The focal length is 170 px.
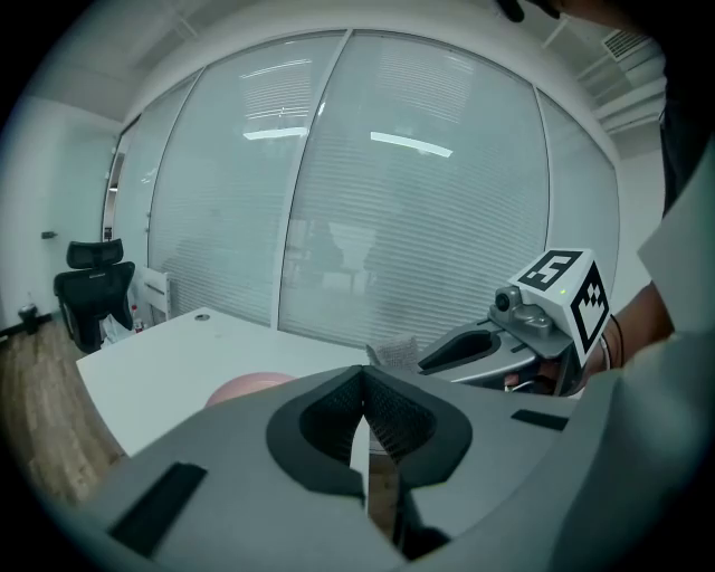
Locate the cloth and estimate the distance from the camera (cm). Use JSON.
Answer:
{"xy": [393, 354], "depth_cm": 11.4}

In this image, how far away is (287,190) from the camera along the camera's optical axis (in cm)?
53.5

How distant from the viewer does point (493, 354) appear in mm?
110

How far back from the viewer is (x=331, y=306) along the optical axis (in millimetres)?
607

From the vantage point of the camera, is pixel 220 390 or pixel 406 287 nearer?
pixel 220 390

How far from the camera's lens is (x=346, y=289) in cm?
59.2

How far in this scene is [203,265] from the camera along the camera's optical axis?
0.618m

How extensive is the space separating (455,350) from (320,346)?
517mm

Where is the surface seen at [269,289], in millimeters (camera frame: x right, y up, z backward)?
(-342, -14, -613)

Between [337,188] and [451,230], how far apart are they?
42.1 cm

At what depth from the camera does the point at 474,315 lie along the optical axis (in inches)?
22.63

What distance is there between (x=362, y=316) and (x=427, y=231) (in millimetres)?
376

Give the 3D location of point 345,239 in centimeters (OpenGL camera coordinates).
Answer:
(-4.1, 15.9, -56.1)

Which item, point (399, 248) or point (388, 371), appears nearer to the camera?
point (388, 371)

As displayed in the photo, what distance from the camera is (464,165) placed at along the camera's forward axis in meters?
0.479

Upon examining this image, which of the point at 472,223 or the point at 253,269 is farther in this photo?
the point at 253,269

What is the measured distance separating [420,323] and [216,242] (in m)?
0.906

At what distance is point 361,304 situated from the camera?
597mm

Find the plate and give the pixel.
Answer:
(248, 389)
